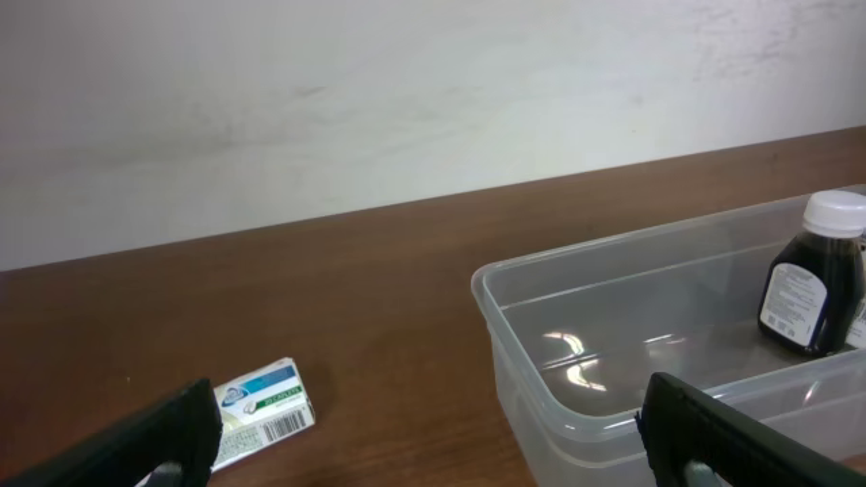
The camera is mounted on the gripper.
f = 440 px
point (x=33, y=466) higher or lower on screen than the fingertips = Lower.
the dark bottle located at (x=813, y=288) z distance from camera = 286 millimeters.
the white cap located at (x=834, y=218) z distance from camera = 270 millimeters.
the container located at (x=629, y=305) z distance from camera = 317 millimeters.
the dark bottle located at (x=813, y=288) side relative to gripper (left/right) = Right.
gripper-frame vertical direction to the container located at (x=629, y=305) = Down.
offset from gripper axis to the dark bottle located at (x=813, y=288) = Right by 250 millimeters, down by 80 millimeters.
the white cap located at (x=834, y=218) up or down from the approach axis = Down.
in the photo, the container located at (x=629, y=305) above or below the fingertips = Above.
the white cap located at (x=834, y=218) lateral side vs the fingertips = Right.
